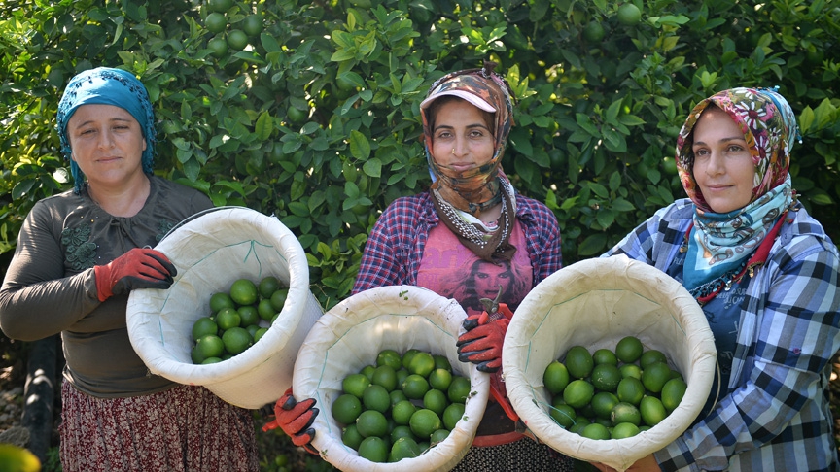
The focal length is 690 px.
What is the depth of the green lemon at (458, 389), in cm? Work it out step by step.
Opposite edges: (458, 375), (458, 403)
Physical size ≈ 9.2 cm
Size in the image = 403 − 375 = 28 px
Depth = focal length × physical size / size in the image = 690 × 9.2 / 28 = 226.7 cm
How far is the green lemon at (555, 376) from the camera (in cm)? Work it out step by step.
Opposite edges: (556, 360), (556, 395)
Physical size ≈ 11.4 cm
Size in the image = 395 − 360 = 35 px
Depth = focal length × physical size / size in the image = 690 × 11.4 / 35 = 224.7 cm
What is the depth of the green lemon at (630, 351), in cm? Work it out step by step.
Opposite edges: (615, 350), (643, 350)
Physical size ≈ 9.5 cm
Size in the image = 643 − 615 = 28 px
Depth = focal length × physical size / size in the image = 690 × 9.5 / 28 = 234.1 cm
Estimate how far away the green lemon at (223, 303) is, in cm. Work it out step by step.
Opposite edges: (210, 308), (233, 301)
Physical size ≈ 9.0 cm
Size in the image = √((233 − 210)² + (308 − 301)²) = 24 px
Depth = focal length × physical size / size in the image = 690 × 9.0 / 24 = 258.8 cm
